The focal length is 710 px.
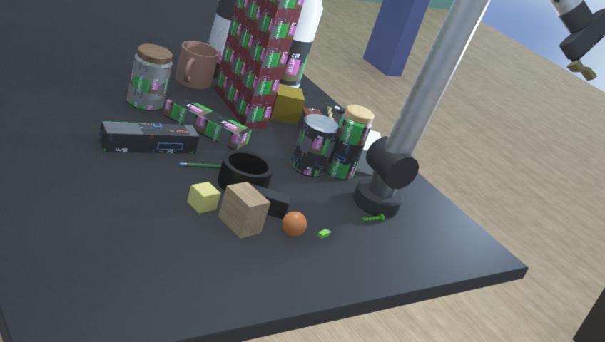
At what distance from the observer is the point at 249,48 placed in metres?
1.516

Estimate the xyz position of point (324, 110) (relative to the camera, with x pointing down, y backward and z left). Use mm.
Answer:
(-151, -1753, -54)

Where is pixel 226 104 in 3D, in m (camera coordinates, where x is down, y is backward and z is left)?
(-0.152, -1.613, 0.173)

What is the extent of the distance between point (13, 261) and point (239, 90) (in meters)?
0.705

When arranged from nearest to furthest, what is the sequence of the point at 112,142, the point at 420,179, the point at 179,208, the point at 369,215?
the point at 179,208 → the point at 112,142 → the point at 369,215 → the point at 420,179

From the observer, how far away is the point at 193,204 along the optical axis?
1211mm

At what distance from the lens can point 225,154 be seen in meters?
1.308

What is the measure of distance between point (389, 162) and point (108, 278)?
56.5cm

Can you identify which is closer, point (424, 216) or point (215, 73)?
point (424, 216)

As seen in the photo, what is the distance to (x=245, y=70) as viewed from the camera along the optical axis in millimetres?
1533

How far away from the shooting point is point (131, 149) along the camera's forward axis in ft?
4.295

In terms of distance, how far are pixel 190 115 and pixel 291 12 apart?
0.294 metres

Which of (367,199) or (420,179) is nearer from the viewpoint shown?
(367,199)

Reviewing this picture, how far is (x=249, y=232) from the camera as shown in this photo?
1.185m

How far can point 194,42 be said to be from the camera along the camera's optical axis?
1.669 metres

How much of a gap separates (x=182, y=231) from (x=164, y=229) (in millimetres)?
29

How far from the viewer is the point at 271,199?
1247mm
